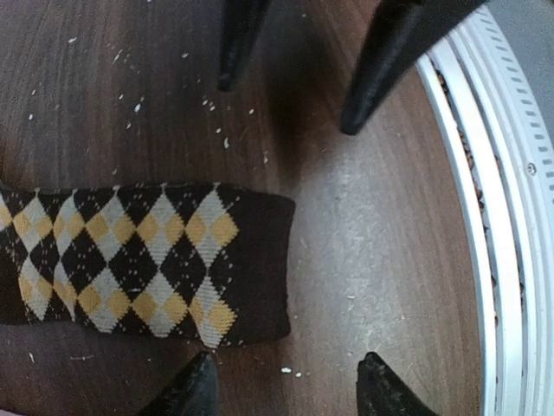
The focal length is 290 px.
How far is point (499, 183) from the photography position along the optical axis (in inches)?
6.53

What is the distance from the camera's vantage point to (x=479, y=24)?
189 millimetres

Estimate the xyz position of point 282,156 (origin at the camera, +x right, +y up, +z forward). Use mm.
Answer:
(-1, 32, 154)

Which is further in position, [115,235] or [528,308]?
[528,308]

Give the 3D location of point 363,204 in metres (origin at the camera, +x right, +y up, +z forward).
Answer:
(0.042, 0.007, 0.154)

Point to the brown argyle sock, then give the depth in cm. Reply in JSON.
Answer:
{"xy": [147, 260], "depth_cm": 13.3}

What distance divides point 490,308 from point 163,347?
20.0cm

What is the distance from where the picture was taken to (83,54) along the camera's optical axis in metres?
0.152

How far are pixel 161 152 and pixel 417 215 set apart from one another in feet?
0.486

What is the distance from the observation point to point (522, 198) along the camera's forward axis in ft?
0.542

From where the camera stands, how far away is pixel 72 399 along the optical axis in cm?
12.1

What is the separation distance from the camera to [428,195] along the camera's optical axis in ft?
0.522

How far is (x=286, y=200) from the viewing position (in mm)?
147

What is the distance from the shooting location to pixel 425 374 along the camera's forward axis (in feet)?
0.471

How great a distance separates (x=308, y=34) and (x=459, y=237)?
6.40 inches

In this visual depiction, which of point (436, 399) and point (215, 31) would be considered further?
point (215, 31)

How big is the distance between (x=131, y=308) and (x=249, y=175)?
9.1 centimetres
